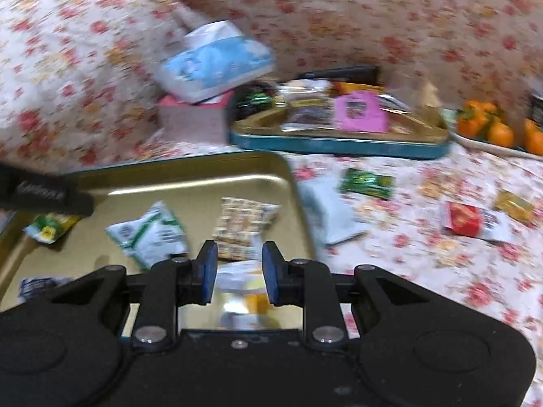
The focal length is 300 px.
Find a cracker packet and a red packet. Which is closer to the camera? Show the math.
Cracker packet: pixel (242, 224), depth ≈ 25.5 cm
Red packet: pixel (463, 217), depth ≈ 22.8 cm
Depths: 22.8 < 25.5
Closer to the camera: red packet
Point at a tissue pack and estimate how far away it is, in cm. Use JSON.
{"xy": [214, 63], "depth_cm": 39.1}
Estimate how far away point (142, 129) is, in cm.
45.1
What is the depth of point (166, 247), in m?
0.238
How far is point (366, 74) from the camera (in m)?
0.442
